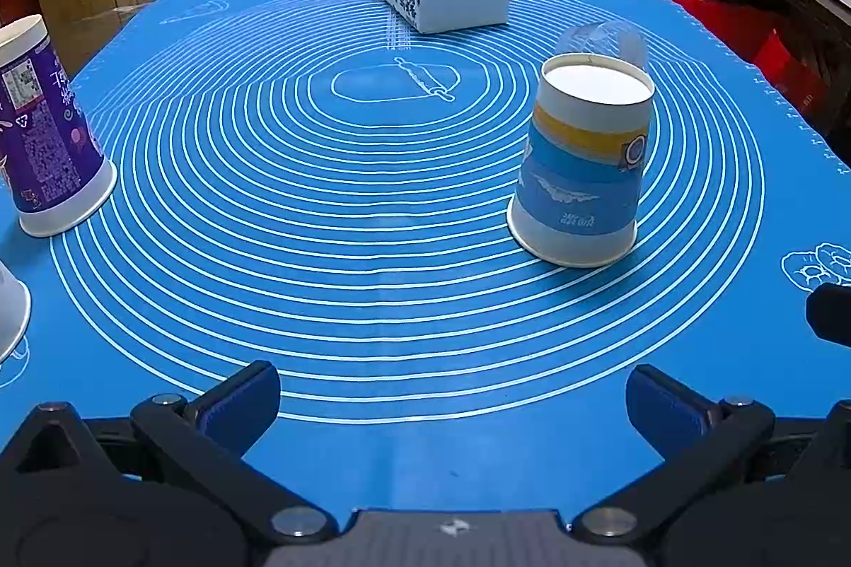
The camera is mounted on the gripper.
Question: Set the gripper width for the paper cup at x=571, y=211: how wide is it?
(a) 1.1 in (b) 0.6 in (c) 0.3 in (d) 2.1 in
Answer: d

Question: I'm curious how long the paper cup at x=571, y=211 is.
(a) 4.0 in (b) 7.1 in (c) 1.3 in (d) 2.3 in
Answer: a

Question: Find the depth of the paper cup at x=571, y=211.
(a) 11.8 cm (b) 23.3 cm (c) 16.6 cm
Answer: b

